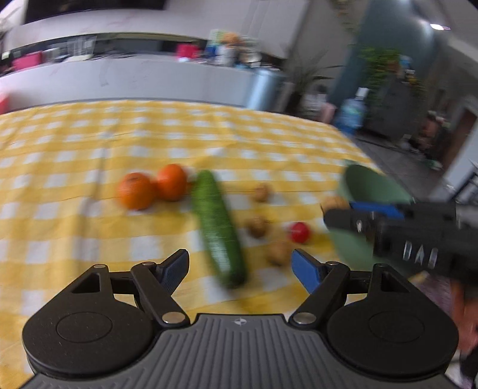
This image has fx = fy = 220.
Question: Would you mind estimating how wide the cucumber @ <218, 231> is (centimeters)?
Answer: 3.2 cm

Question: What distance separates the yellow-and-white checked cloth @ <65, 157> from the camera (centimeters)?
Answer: 25.5 cm

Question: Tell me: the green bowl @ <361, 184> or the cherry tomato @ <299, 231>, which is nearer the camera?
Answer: the cherry tomato

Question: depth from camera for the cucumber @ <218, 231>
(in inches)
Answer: 8.2 in

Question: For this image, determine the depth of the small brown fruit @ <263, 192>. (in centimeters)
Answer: 29.9 cm

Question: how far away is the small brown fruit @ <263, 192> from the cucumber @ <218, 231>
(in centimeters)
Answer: 11.0 cm

